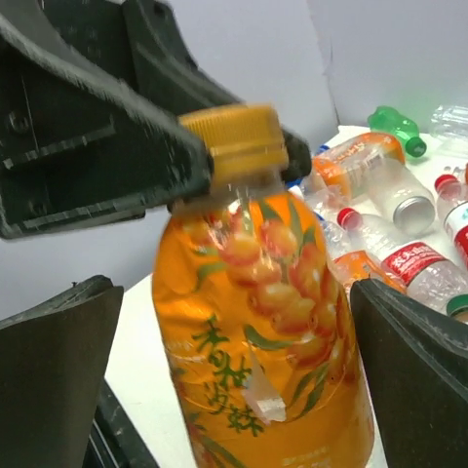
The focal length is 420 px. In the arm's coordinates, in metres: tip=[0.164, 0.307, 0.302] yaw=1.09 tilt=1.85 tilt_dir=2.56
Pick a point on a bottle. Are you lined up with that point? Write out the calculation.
Bottle: at (247, 292)
Spot straight below the gripper: (234, 285)
Error right in the image ≈ 0.012 m
Error up in the image ≈ -0.032 m
Image right, in the arm's axes = (cos(yaw), sin(yaw)) = (cos(1.09), sin(1.09)) = (0.462, 0.887)
Image up, in the arm's axes = (-sin(yaw), cos(yaw)) = (-0.887, 0.462)
Move = error right · image right + error up · image up = 0.012 · (0.462, 0.887) + (-0.032) · (-0.887, 0.462) = (0.034, -0.004) m
Target = tip + move = (0.164, 0.307) + (0.034, -0.004) = (0.198, 0.303) m
Distance to move = √(0.034² + (-0.004)²) = 0.034 m
Lined up (within 0.02 m)? 0.034 ≥ 0.02, so no
